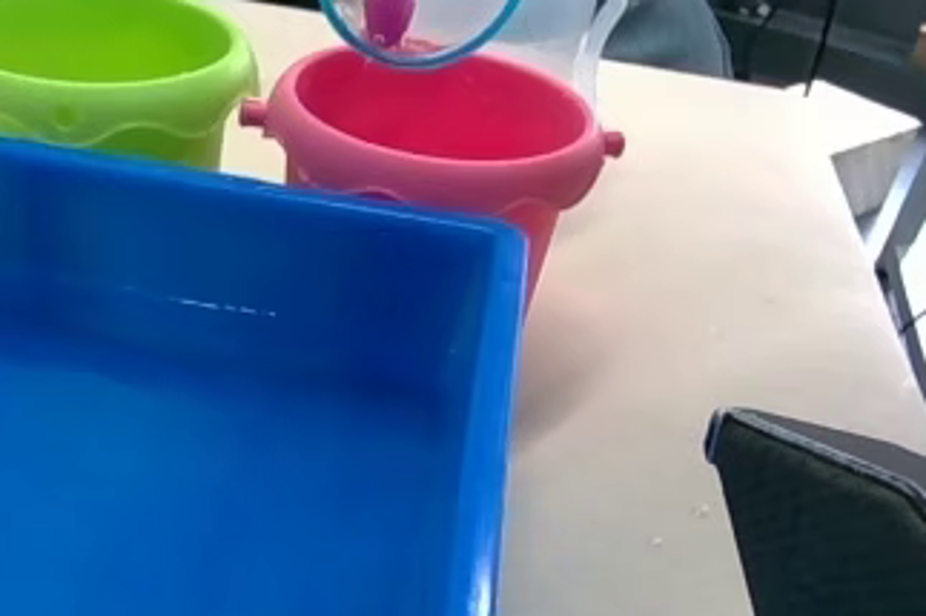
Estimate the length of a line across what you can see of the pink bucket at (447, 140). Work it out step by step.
Real span ≈ 11.3 cm
Edge pixels: (289, 71), (580, 199)
Span in pixels = sqrt((580 - 289)^2 + (199 - 71)^2) = 318 px
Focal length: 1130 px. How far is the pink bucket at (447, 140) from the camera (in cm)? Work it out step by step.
Depth = focal length * real span / span in pixels = 1130 * 11.3 / 318 = 40.2 cm
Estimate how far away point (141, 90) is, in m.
0.396
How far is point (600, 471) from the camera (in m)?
0.374
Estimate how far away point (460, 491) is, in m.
0.243
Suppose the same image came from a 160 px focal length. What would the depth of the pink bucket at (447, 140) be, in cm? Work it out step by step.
Depth = focal length * real span / span in pixels = 160 * 11.3 / 318 = 5.7 cm
